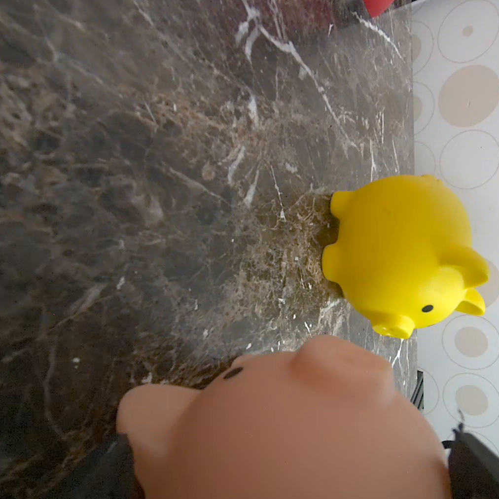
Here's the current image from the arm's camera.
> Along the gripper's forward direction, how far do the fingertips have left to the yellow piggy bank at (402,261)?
Approximately 13.6 centimeters.
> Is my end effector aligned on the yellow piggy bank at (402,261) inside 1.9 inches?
No.
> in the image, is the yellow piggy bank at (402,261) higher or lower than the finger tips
Higher.
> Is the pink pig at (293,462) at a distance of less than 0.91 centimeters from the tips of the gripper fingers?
No.
